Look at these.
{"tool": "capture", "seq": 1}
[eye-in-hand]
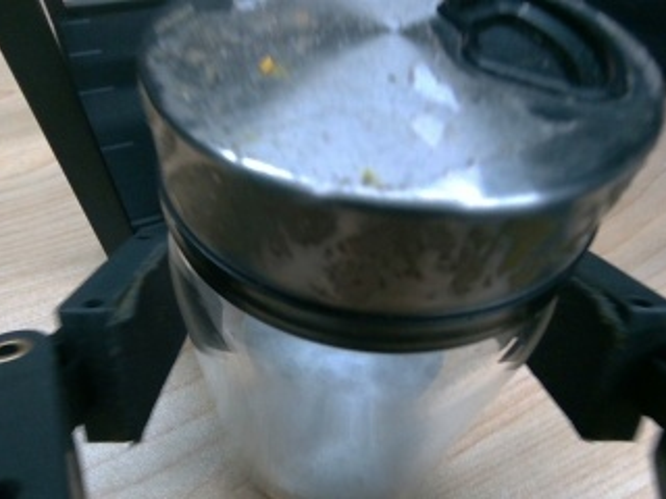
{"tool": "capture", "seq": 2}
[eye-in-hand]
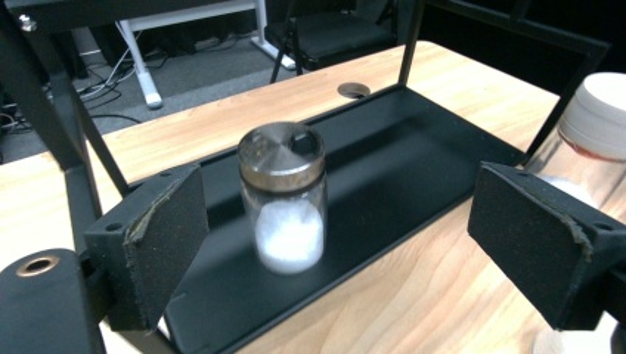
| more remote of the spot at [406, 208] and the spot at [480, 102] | the spot at [480, 102] |
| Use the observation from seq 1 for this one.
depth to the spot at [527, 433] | 130 mm |
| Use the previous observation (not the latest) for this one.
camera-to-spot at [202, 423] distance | 123 mm |
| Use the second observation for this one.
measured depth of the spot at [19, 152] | 1395 mm |
